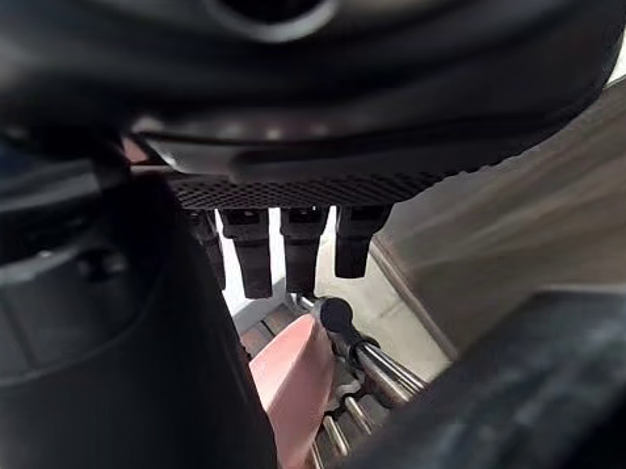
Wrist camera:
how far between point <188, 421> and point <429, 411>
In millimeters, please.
37

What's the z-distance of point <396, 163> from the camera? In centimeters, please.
6.9

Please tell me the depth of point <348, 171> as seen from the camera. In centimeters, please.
7.0

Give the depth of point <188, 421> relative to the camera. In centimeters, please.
6.0

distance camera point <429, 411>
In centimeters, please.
4.5

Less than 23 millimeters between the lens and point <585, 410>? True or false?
False

